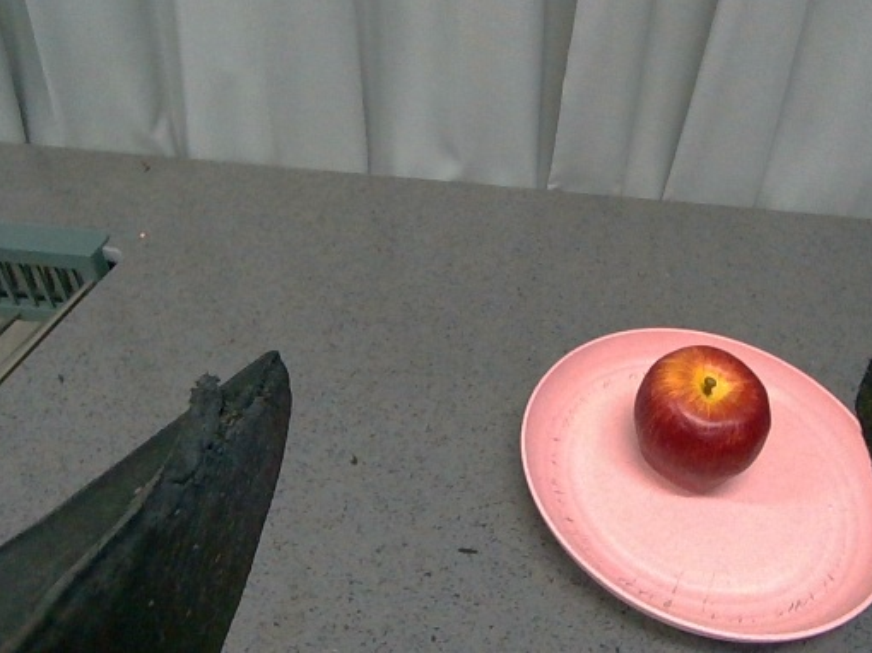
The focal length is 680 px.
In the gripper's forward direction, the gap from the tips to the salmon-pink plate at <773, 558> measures 16.9 cm.
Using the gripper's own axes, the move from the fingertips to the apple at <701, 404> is 10.4 cm right, 20.6 cm down and 21.8 cm forward.
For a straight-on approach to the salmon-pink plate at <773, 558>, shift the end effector 14.3 cm right and 27.7 cm down.
